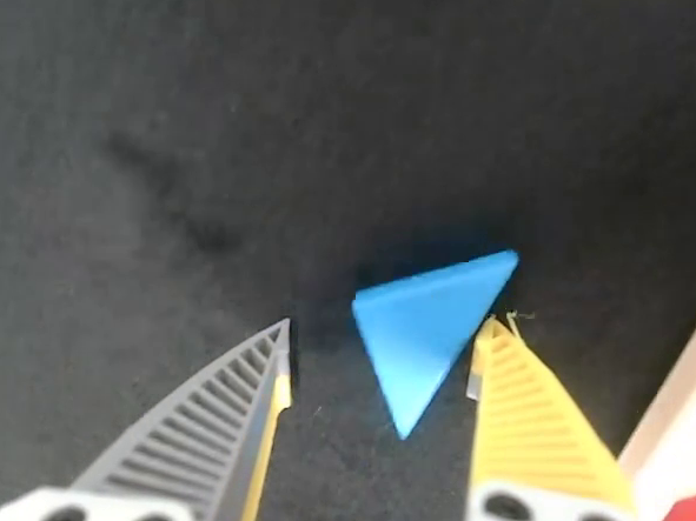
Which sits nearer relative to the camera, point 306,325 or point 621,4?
point 621,4

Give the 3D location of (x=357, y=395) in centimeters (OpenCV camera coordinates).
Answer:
(0.2, 3.1, 12.5)

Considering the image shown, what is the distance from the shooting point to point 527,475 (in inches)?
3.30

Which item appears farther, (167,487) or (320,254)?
(320,254)

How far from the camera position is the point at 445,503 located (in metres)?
0.133

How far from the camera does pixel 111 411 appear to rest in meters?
0.137

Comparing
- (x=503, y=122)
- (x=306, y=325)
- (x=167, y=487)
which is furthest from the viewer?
(x=306, y=325)

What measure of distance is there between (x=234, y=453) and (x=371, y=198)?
2.12 inches

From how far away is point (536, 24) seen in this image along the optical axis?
3.68 inches

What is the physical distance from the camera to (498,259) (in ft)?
0.354

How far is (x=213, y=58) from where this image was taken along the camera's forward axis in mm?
101

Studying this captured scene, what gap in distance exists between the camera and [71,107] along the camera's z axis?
108 mm

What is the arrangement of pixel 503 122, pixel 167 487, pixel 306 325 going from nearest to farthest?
pixel 167 487 → pixel 503 122 → pixel 306 325

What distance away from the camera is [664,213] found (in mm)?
104

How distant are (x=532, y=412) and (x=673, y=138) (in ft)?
0.179

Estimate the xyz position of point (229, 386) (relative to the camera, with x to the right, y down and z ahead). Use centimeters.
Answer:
(-2.3, 2.5, 10.5)

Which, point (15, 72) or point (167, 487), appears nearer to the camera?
point (167, 487)

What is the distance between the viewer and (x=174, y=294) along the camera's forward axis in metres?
0.122

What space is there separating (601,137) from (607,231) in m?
0.019

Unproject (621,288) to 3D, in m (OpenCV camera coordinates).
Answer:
(0.054, 0.006, 0.110)

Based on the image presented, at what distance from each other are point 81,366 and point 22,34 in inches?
3.05

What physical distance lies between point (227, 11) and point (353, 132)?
0.105 ft

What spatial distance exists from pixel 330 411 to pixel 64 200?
7.7 cm
